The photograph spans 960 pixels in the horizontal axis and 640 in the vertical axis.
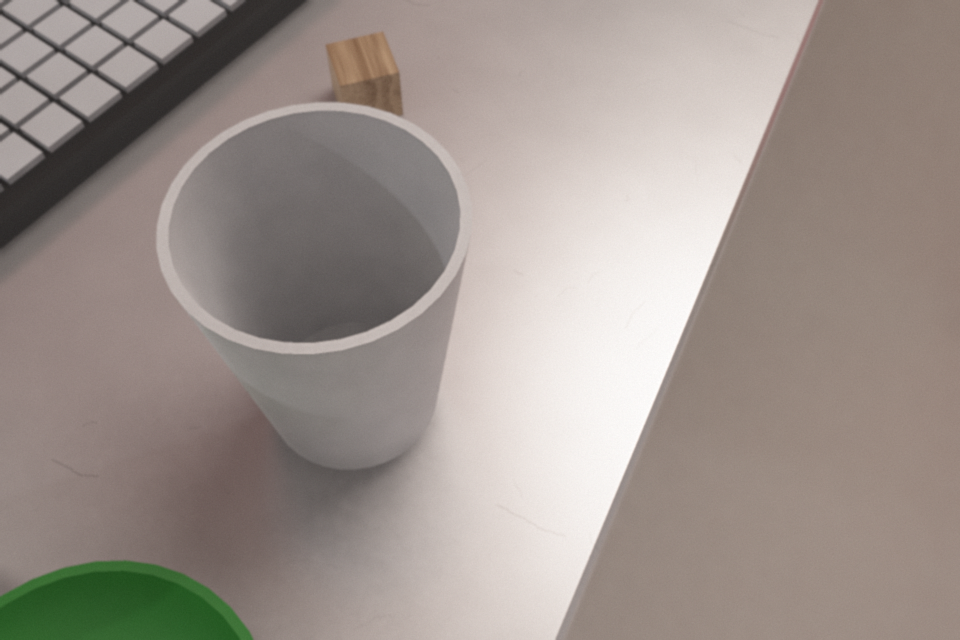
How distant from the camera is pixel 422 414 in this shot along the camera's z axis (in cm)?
31.4

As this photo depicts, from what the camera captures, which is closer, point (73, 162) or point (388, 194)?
point (388, 194)

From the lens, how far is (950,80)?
5.597 ft

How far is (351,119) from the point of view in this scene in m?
0.281

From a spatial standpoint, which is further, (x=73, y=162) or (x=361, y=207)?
(x=73, y=162)

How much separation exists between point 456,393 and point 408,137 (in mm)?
98

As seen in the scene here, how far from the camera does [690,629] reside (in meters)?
1.226

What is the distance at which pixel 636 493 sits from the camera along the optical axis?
131.7cm

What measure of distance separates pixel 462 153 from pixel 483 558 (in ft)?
0.531

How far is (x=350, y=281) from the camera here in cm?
33.4

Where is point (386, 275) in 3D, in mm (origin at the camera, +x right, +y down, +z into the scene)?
(-30, -14, 328)

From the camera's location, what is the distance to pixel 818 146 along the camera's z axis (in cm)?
162.9

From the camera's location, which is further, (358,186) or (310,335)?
(310,335)

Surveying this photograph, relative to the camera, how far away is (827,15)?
1789 millimetres

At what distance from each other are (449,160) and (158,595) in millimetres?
147

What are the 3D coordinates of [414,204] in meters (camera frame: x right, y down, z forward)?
(-0.019, -0.033, 0.294)

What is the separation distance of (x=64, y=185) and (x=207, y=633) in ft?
0.603

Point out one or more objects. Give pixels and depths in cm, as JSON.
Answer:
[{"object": "cup", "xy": [323, 269], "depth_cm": 32.8}]
